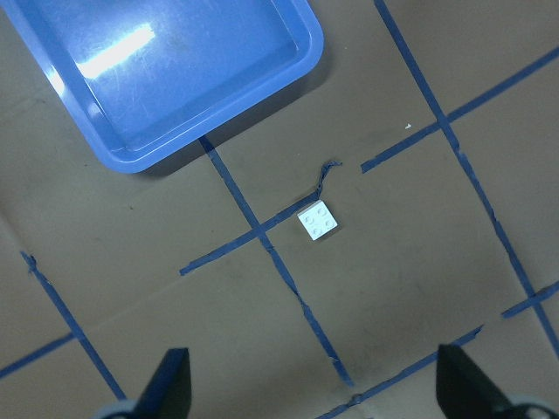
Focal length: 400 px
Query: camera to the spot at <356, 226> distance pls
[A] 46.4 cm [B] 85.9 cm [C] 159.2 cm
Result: [A] 46.4 cm
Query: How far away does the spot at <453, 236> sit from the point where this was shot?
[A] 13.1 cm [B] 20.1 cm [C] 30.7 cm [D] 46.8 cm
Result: [D] 46.8 cm
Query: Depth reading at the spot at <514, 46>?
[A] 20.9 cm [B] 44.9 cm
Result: [B] 44.9 cm
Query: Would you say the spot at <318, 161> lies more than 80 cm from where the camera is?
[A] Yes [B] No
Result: [B] No
